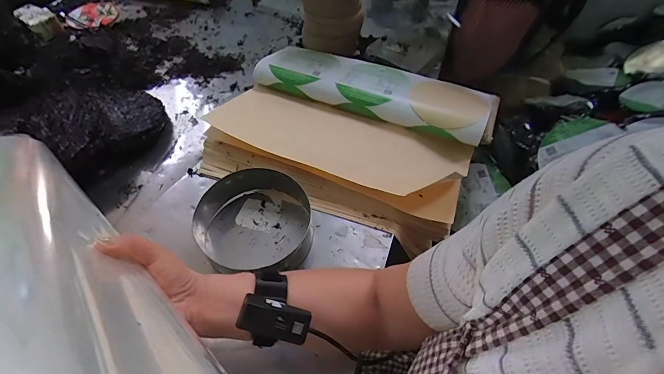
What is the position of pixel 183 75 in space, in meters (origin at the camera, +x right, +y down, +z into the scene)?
(-0.360, -0.269, 0.862)

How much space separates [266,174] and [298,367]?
0.30 metres

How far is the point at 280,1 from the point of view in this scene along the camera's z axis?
1.09 m

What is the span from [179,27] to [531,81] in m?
1.03

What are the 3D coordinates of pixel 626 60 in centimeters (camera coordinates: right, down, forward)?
(90.4, -38.7, 109.3)

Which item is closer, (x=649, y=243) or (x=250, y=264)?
(x=649, y=243)

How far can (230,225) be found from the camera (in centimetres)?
61.0

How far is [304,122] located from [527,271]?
0.60m

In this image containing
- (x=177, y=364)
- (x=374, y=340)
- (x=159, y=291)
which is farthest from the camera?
(x=374, y=340)

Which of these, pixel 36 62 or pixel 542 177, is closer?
pixel 542 177

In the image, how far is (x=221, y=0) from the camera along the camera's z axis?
1.10 m

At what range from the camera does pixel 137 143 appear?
0.68 m

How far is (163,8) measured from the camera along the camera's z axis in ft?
3.44

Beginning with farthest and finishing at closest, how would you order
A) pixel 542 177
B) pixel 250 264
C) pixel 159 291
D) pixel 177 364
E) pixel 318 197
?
pixel 318 197 > pixel 250 264 > pixel 159 291 > pixel 177 364 > pixel 542 177

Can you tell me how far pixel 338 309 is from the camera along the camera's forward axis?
38.9cm

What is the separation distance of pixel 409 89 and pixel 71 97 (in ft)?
2.20

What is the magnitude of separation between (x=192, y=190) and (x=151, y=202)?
2.90 inches

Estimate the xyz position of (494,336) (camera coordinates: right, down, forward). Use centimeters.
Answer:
(10.3, 9.5, 22.7)

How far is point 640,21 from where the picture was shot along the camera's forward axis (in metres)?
1.30

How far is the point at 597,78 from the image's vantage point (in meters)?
1.05

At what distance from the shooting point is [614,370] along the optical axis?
167 millimetres

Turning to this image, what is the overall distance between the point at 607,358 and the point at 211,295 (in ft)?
1.08
